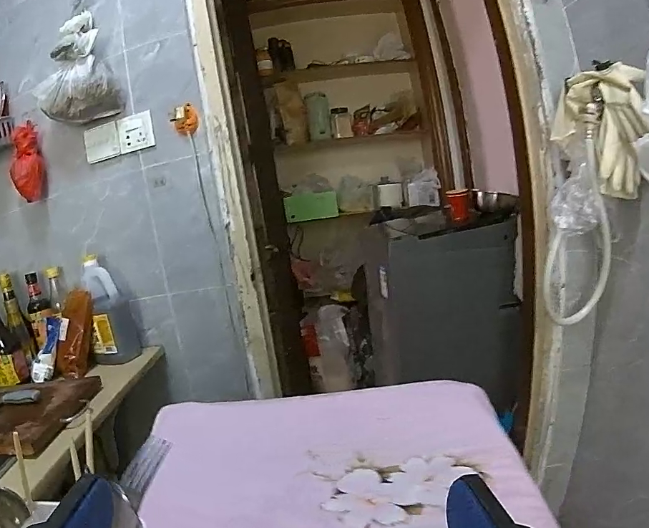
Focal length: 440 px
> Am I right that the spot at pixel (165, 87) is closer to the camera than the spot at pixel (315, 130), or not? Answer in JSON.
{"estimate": true}
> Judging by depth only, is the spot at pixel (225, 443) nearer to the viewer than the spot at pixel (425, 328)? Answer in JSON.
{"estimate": true}
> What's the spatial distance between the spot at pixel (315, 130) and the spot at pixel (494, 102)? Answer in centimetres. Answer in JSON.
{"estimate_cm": 94}
